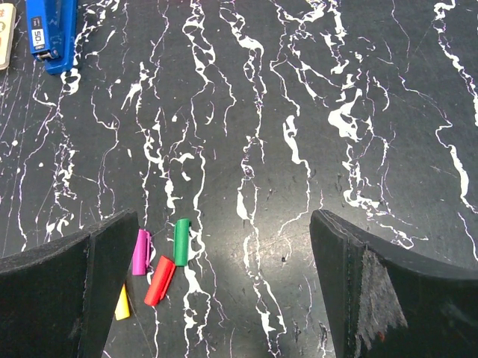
Q: Moving the red cap at pixel (165, 270) the least distance sideways to touch a side border, which border, left or right, would it touch?
A: left
Q: To bring the red cap at pixel (165, 270) and the gripper together by moving only the red cap at pixel (165, 270), which way should it go in the camera view: right or left?
A: right
